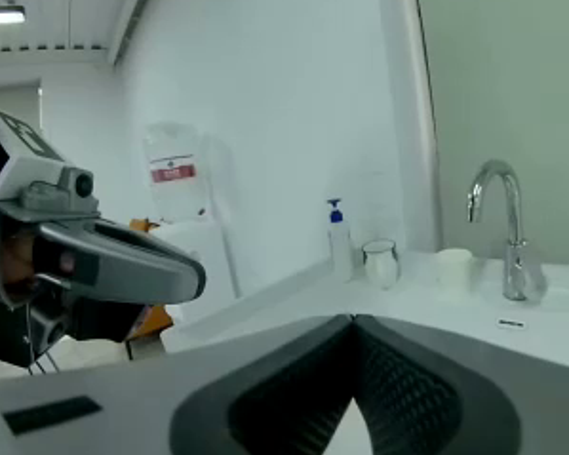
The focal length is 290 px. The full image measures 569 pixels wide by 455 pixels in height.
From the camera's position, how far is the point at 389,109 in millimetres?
586

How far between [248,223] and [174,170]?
1.374ft

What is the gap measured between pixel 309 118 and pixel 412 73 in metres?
0.320

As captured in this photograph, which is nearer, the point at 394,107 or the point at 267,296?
the point at 394,107

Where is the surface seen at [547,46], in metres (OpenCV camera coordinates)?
(0.555, -0.384, 0.377)

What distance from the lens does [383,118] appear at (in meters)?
0.605

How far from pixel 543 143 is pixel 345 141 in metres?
0.489

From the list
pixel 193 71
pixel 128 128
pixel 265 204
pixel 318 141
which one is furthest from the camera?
pixel 128 128

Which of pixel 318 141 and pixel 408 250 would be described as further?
pixel 318 141

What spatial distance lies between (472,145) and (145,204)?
113.69 inches

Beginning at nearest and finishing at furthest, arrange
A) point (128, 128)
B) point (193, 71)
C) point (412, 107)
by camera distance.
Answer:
point (412, 107) → point (193, 71) → point (128, 128)

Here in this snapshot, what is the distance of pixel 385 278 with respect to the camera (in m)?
0.599

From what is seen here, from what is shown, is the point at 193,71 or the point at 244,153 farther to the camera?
the point at 193,71

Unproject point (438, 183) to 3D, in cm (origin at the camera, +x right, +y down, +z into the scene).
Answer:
(41.1, -11.1, 69.4)

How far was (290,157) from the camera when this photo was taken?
91.2 centimetres

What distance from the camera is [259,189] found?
1.103m

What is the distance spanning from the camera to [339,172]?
75.8 centimetres

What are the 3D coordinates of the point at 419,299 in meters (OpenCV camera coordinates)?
(0.260, 0.152, 0.531)

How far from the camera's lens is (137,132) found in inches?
104.14

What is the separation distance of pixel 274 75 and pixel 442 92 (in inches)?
21.33

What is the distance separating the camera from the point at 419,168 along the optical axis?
0.668 meters

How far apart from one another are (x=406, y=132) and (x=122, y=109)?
3.653 metres

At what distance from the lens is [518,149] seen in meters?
0.503
